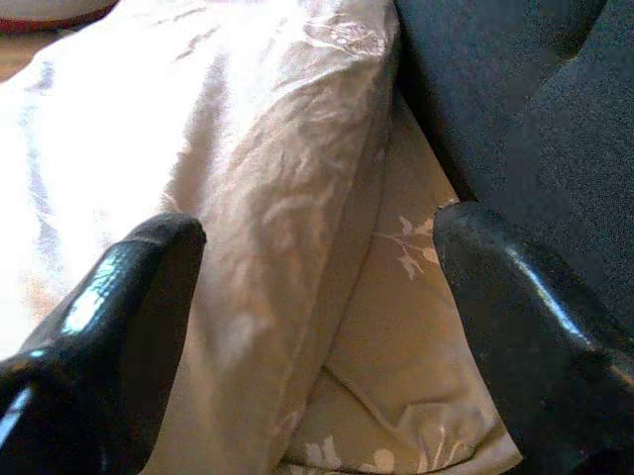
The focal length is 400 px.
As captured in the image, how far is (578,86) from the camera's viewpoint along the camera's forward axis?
248 millimetres

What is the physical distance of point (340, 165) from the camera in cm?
28.4

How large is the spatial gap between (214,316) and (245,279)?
26mm

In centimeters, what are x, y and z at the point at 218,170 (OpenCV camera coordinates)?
(-5.7, -3.9, 24.0)

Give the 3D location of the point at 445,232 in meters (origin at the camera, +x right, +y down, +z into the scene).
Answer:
(0.032, -0.001, 0.097)

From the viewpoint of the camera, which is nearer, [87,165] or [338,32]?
[87,165]

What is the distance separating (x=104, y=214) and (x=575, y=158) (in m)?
0.29

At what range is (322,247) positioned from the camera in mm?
243

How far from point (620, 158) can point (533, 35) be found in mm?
114

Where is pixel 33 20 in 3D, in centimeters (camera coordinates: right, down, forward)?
(-41.8, -32.3, 60.2)

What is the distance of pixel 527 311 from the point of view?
66 mm

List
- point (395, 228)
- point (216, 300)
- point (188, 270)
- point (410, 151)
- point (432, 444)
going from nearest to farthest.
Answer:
1. point (188, 270)
2. point (216, 300)
3. point (432, 444)
4. point (395, 228)
5. point (410, 151)

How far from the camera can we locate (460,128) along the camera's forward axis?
385mm

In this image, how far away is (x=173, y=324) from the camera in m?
0.08

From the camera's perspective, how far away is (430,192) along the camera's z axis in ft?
1.35

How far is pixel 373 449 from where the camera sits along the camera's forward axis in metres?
0.26

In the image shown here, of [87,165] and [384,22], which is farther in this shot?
[384,22]

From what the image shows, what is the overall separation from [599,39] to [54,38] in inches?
27.86

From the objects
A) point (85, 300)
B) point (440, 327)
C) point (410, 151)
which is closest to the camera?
point (85, 300)

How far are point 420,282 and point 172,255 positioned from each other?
29.5cm

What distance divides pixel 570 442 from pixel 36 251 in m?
0.23

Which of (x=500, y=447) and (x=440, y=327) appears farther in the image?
(x=440, y=327)

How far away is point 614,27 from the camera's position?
0.22 meters
